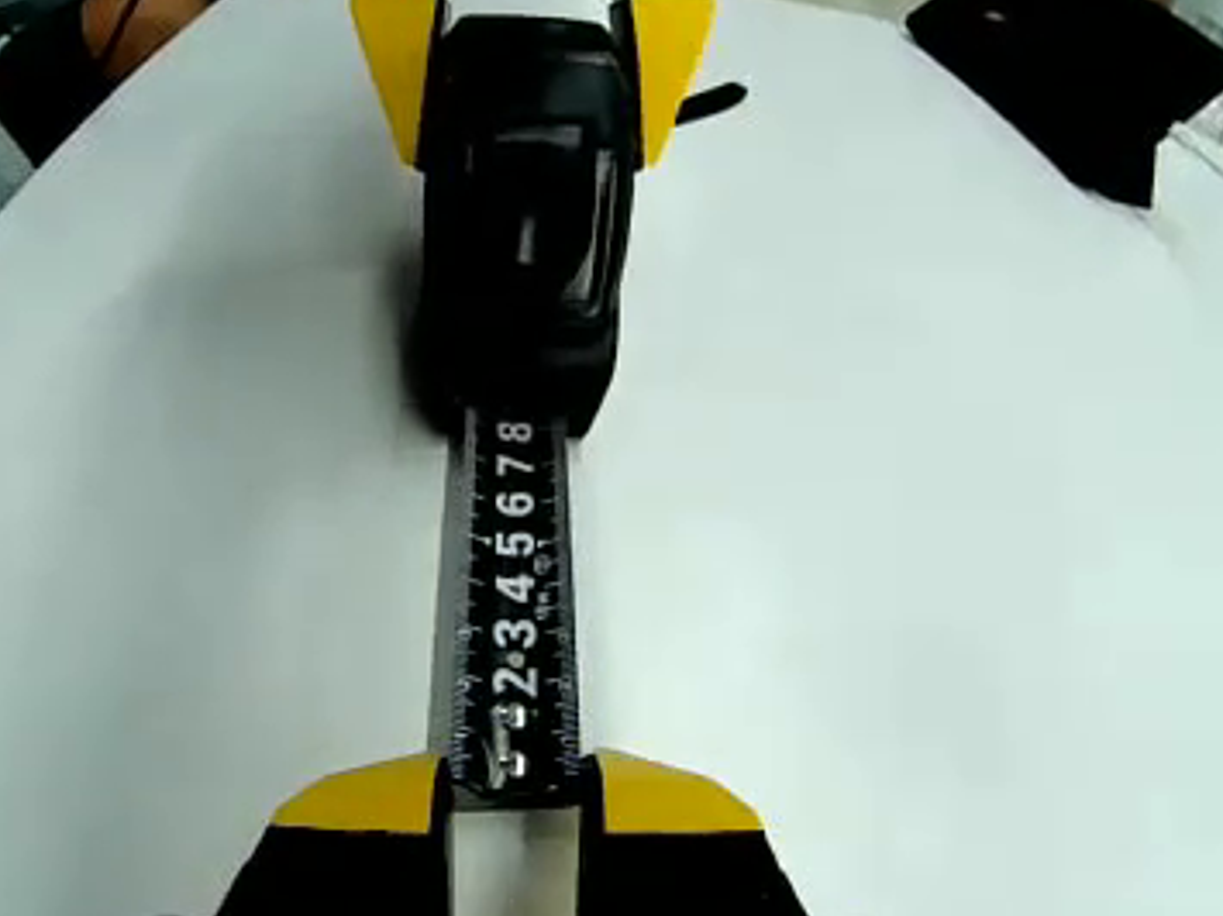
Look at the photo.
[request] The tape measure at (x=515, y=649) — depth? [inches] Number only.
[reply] 5.1
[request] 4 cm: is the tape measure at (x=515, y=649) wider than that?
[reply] nope
